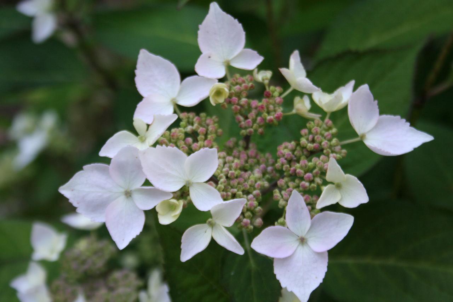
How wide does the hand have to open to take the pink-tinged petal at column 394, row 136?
1.4 cm.
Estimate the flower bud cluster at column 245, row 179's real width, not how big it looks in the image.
2.3 cm.
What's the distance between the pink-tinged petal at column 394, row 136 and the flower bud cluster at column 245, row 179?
5.5 cm.
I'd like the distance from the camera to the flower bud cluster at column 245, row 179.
23.8 cm.
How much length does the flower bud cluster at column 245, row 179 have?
3.3 cm.
